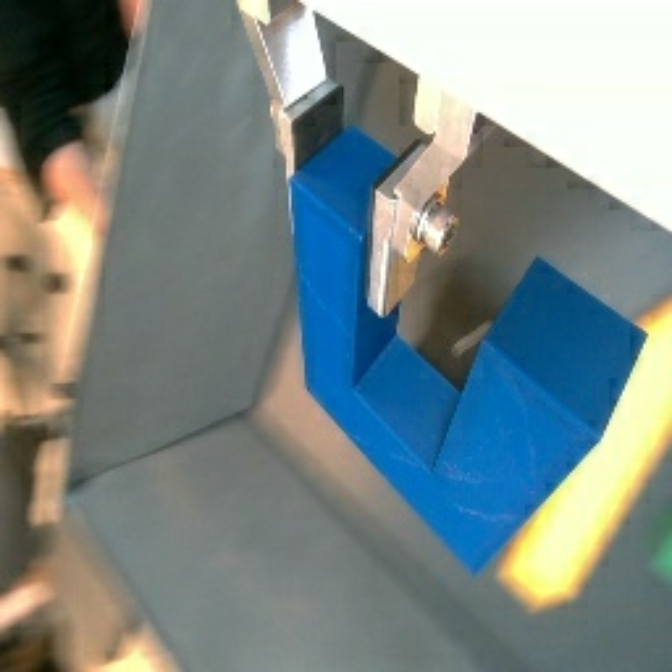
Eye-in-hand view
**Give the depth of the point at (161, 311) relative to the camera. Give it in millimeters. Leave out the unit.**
457

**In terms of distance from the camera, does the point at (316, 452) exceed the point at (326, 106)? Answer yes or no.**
Yes

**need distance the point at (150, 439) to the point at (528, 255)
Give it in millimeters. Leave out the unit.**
451

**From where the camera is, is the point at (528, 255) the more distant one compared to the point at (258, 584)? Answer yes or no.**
No

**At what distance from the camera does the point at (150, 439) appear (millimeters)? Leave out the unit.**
506

